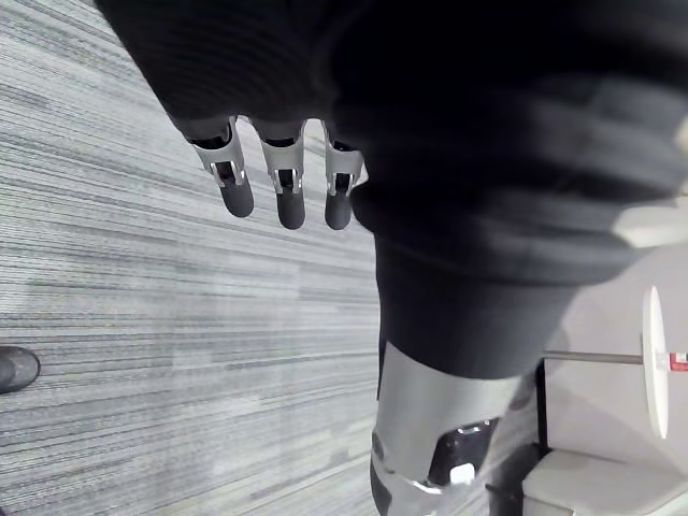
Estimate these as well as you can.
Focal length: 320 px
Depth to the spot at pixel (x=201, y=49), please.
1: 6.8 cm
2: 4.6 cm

1: 6.8 cm

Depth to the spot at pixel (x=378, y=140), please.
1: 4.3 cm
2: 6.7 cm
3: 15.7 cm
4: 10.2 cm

2: 6.7 cm

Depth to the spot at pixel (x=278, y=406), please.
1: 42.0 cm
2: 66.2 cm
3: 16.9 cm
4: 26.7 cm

2: 66.2 cm

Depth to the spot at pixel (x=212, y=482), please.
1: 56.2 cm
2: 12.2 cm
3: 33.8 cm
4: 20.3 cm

1: 56.2 cm

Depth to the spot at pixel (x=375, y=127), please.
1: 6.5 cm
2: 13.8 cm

1: 6.5 cm

